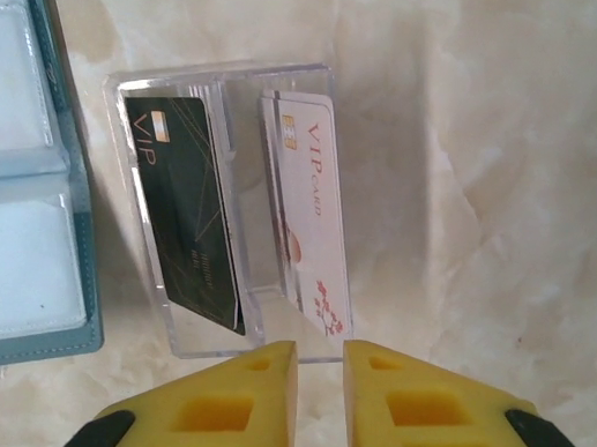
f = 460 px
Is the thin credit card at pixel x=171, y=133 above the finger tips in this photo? Yes
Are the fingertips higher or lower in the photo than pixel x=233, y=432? Higher
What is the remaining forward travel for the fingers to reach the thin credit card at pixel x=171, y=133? 8.3 cm
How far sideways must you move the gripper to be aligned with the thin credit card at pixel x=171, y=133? Left: 5.2 cm
